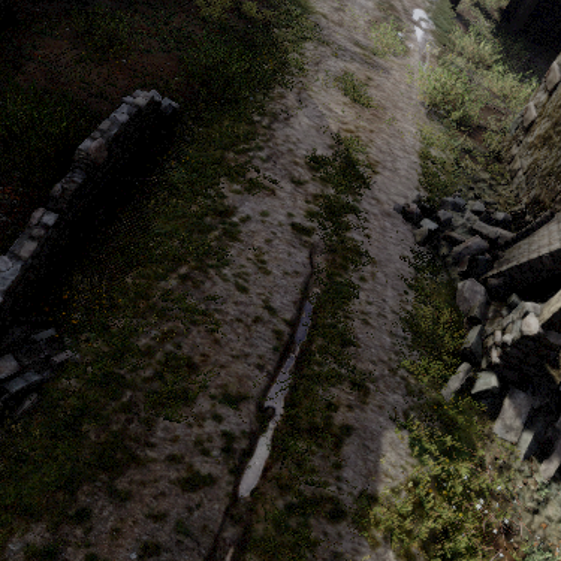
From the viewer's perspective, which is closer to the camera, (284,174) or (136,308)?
(136,308)

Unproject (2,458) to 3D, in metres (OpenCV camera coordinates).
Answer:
(-2.22, 1.48, 4.15)

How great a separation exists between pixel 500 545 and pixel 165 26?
11239 millimetres

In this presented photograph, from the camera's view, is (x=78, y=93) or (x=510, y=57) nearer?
(x=78, y=93)

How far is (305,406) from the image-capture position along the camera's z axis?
5298 millimetres

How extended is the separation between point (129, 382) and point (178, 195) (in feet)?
10.6

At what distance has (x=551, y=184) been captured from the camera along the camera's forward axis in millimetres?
8906

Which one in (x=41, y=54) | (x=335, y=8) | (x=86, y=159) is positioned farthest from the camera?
(x=335, y=8)

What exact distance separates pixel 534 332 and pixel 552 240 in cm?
252

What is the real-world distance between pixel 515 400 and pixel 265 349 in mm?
3418

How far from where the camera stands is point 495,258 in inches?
313

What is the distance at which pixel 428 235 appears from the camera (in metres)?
8.02

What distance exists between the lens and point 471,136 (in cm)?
1174

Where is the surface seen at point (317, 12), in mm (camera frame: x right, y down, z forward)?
(1136, -7038, 13749)

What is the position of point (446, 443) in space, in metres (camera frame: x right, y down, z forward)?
(2.02, 1.99, 5.39)

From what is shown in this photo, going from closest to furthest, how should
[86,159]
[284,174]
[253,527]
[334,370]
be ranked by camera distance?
[253,527] → [334,370] → [86,159] → [284,174]

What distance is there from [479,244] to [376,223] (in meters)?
1.79

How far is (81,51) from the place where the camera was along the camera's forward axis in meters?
9.61

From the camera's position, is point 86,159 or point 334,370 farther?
point 86,159

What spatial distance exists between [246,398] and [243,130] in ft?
17.0

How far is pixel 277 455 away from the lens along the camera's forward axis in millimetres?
4885

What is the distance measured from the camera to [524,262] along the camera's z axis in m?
7.18

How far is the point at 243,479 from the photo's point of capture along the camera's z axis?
4.64 metres
